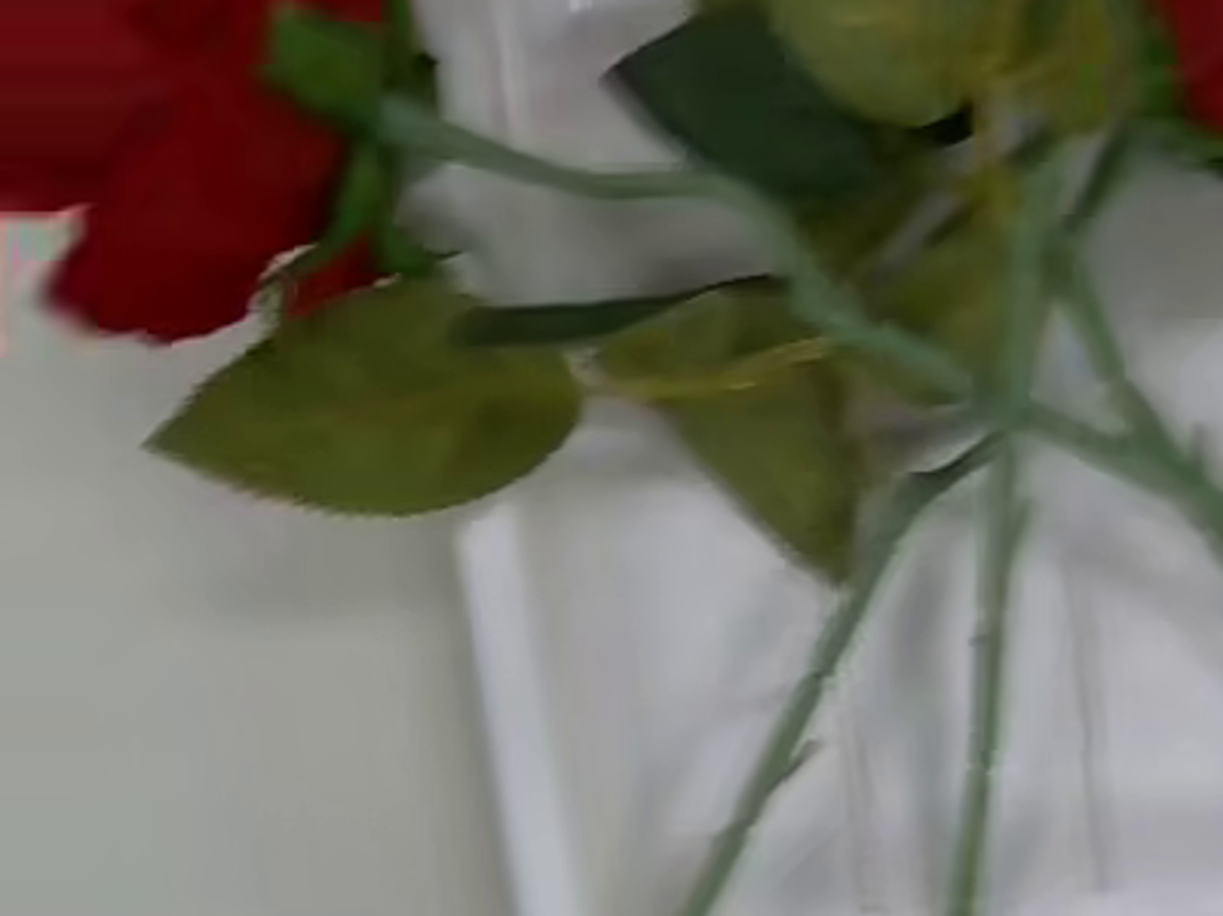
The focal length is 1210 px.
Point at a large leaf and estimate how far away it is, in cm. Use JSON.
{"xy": [369, 402], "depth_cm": 22.5}
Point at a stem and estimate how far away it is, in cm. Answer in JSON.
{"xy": [773, 770], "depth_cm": 26.1}
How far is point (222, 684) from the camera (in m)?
0.290
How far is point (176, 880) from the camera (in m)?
0.298
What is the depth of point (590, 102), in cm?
25.6
